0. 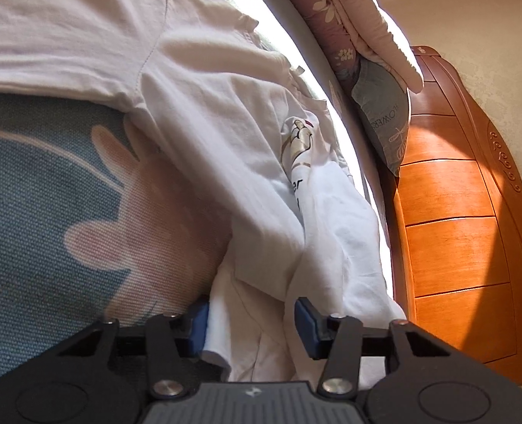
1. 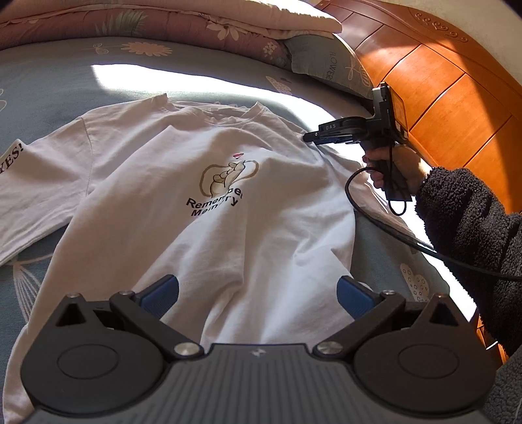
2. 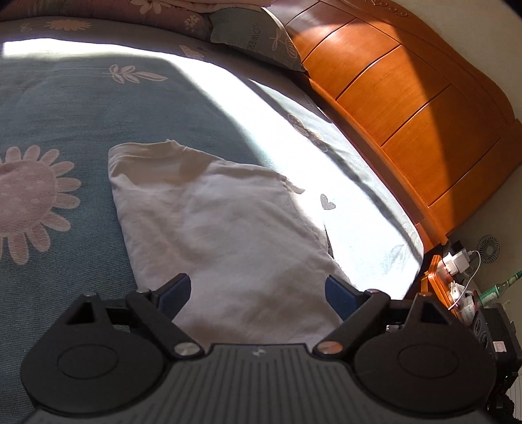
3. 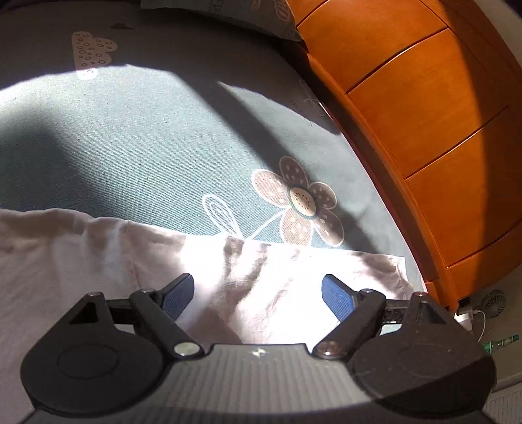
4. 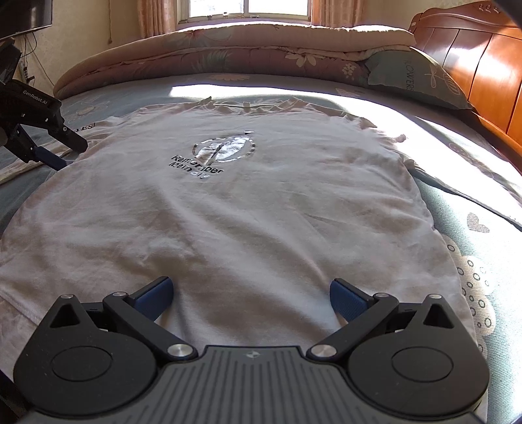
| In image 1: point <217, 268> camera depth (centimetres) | 19.3 |
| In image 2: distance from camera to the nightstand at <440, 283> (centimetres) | 51.0 |
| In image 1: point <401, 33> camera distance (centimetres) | 74.3 |
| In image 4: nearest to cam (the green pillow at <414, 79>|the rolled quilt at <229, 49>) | green pillow |
